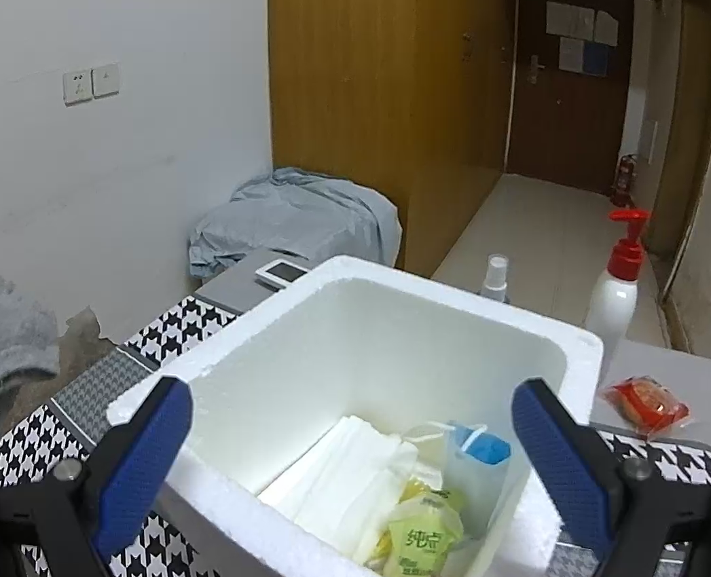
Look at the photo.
### Find the distance between the surface at (284, 571) and the camera. Give it in centimetres.
10.0cm.

### How far is the surface at (191, 123) from where the picture was taken, in centimetres?
118.2cm.

### Need depth of the surface at (392, 68) from the camera. Give it in centimetres.
121.2cm.

### Need the camera-distance difference: the surface at (87, 36) minus the surface at (79, 501). Give it in centimetres.
69.3cm.

